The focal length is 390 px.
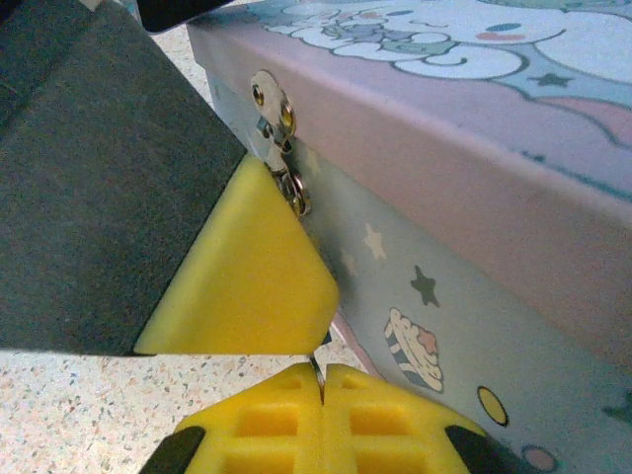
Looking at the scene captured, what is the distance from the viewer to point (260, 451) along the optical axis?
59 millimetres

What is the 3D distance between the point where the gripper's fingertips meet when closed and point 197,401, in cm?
9.3

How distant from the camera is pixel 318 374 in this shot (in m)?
0.084

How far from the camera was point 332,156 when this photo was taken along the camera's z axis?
2.64 inches

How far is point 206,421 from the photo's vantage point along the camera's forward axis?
2.60 inches

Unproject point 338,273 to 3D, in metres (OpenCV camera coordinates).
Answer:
(0.005, 0.008, 0.093)

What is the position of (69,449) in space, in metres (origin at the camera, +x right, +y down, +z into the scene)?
(-0.105, 0.089, 0.163)

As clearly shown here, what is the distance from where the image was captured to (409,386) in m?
0.085

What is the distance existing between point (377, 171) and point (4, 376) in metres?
0.228

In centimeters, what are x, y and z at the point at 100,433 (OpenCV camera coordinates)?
(-9.3, 8.2, 16.4)

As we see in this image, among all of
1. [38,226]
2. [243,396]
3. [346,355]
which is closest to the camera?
[38,226]

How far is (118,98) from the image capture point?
54mm

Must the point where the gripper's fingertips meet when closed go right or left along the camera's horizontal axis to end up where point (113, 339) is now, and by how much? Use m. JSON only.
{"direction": "left", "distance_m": 0.030}

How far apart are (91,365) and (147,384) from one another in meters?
0.035

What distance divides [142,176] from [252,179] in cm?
1.6

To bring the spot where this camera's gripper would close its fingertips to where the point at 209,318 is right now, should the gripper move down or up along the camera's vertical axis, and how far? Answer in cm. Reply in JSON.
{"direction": "up", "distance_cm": 2.3}

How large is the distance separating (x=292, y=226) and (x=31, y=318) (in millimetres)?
40

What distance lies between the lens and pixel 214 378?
16.6 cm

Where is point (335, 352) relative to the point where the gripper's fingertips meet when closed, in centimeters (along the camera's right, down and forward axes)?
(0.6, 1.2, 6.8)

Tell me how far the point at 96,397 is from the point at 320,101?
177 millimetres

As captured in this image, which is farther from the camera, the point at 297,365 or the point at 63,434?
the point at 63,434

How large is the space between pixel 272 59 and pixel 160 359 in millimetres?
151

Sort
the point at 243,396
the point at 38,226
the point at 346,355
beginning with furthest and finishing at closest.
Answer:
the point at 346,355
the point at 243,396
the point at 38,226

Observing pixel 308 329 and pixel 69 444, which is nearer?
pixel 308 329

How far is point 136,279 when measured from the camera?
0.054 metres

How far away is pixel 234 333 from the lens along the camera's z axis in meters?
0.063

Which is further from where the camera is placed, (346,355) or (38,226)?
(346,355)
